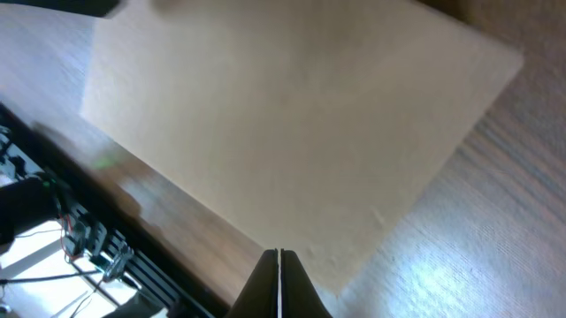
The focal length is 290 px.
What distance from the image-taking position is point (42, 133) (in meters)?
0.389

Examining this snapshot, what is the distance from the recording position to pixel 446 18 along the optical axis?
0.187 m

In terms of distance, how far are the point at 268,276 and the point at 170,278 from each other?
35.2cm

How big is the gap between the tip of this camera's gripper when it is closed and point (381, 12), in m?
0.174

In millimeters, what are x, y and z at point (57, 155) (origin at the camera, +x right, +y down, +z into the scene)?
(-306, -3, 391)

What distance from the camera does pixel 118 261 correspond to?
1.233ft

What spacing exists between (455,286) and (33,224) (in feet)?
1.555

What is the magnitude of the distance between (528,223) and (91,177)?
46.8 centimetres

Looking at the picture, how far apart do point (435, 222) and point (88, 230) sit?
404 mm

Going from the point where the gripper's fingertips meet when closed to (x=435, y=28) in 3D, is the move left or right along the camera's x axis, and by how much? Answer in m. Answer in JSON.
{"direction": "right", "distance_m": 0.101}

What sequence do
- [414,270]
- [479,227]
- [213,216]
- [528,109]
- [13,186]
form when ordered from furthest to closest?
[13,186] → [213,216] → [414,270] → [479,227] → [528,109]

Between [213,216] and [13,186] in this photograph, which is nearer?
[213,216]

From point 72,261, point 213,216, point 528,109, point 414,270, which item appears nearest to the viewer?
point 528,109

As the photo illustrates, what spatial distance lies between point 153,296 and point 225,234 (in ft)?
0.550

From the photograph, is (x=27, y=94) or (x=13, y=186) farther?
(x=27, y=94)

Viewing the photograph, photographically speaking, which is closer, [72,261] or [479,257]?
[479,257]

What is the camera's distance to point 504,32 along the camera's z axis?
180 mm

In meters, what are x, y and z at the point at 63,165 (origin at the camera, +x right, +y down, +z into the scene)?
(-0.299, 0.010, 0.391)

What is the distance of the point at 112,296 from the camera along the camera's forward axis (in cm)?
44.4

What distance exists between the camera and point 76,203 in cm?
36.8

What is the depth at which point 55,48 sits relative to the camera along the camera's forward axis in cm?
32.7

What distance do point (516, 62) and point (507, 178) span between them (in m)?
0.081

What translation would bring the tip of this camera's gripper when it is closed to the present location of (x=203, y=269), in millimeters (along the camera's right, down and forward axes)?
(-96, 106, 264)

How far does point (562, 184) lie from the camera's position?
19.4 centimetres

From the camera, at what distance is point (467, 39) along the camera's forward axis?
183mm

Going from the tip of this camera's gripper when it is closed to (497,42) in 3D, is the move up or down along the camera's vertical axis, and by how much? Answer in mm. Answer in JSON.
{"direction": "up", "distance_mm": 109}

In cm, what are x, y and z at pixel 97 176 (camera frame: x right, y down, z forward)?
(-24.1, 2.4, 37.5)
